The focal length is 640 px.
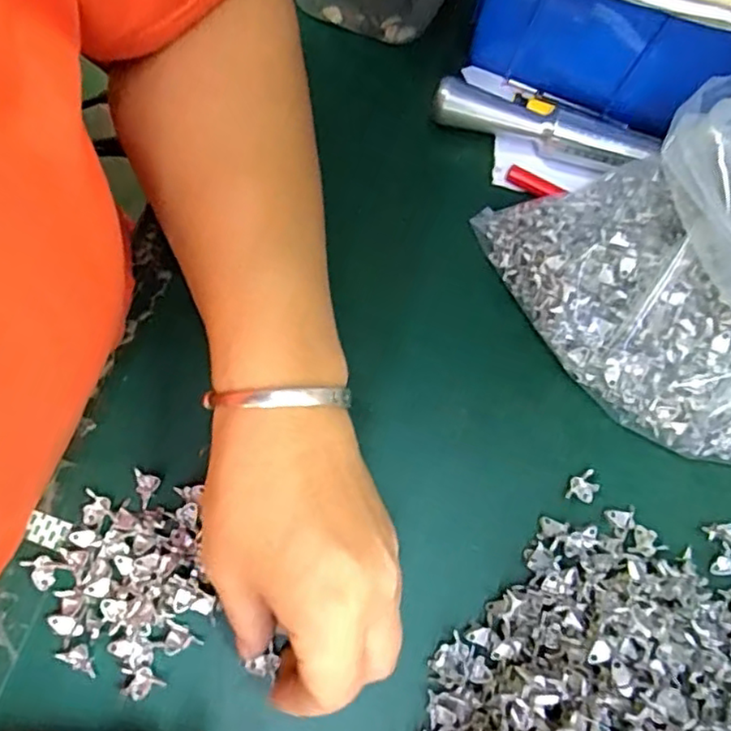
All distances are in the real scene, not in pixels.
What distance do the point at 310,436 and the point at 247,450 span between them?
0.071ft

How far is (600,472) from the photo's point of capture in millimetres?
304

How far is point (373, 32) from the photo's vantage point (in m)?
0.360

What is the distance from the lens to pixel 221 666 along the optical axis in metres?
0.267

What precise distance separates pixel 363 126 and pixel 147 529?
0.767 ft

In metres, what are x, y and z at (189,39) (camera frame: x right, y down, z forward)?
(-0.064, -0.118, 0.238)

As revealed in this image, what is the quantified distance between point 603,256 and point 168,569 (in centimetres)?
24.3

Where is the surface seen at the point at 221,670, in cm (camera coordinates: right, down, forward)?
(-6.2, 13.1, 26.6)

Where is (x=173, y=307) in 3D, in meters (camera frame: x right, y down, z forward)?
(-0.093, -0.027, 0.308)

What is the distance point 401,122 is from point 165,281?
15.3cm

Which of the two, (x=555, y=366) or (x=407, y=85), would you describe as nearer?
(x=555, y=366)

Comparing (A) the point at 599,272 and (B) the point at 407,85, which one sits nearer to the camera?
(A) the point at 599,272

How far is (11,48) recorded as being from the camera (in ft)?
0.520

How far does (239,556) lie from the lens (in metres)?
0.214

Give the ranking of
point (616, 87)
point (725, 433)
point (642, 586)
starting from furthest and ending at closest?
point (616, 87), point (725, 433), point (642, 586)

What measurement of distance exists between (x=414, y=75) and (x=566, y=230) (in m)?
0.125

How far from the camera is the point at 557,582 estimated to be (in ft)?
0.929

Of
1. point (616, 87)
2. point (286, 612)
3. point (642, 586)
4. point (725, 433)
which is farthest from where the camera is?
point (616, 87)

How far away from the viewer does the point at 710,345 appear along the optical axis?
29.5cm

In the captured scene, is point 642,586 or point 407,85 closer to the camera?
point 642,586

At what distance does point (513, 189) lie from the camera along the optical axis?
1.134 ft

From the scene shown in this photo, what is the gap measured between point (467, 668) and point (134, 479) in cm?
16.8

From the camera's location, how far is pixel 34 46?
0.550 feet
